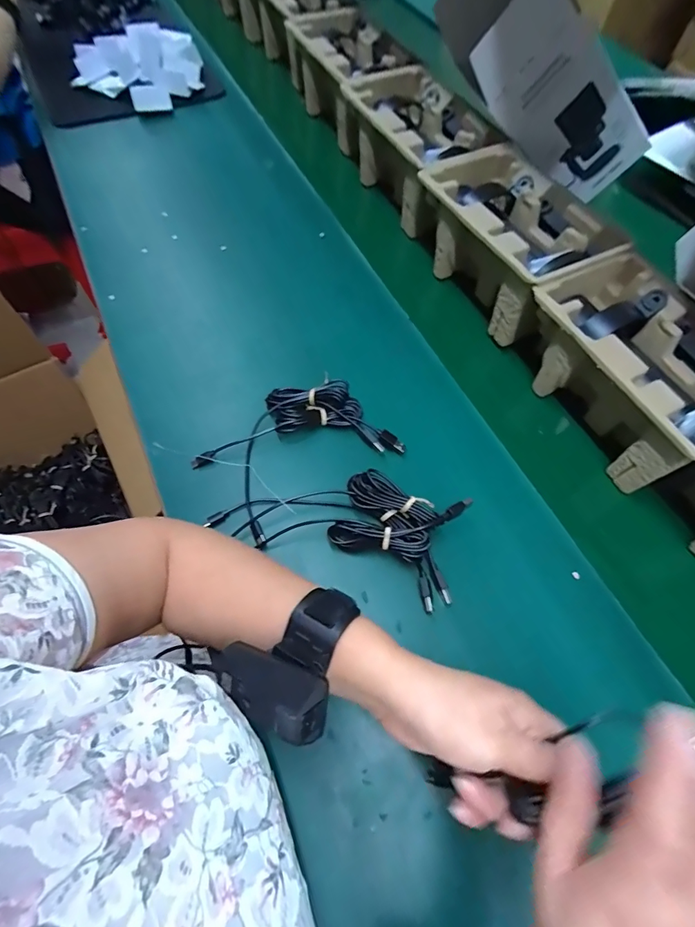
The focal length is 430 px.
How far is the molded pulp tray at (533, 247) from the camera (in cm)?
53.4
